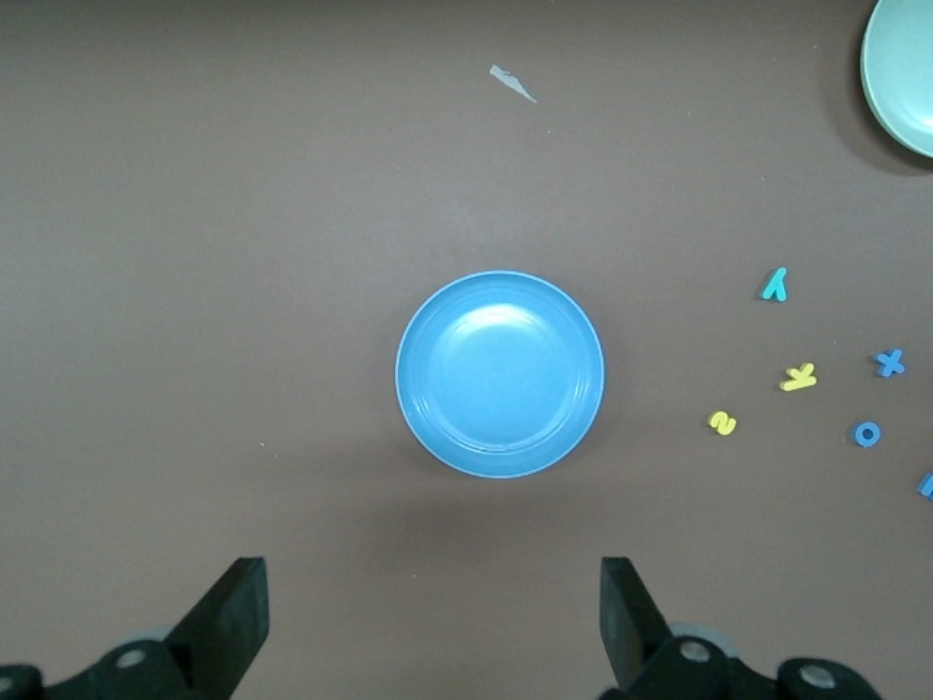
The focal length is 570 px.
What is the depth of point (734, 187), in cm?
54.9
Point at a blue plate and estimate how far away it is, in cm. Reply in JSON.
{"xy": [499, 374], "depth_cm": 55.2}
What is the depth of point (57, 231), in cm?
54.5
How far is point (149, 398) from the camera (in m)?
0.557
